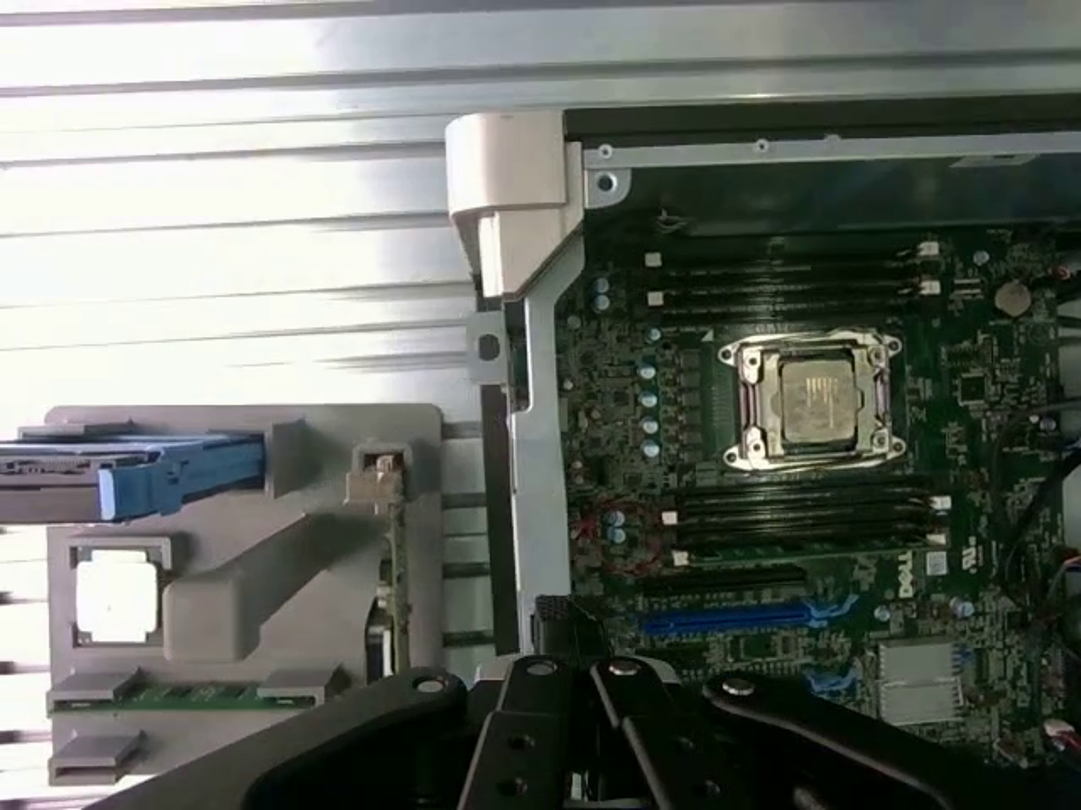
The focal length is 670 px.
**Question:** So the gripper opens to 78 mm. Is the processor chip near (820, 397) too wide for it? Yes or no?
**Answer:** No.

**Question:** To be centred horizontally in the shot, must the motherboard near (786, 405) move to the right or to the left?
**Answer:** Left.

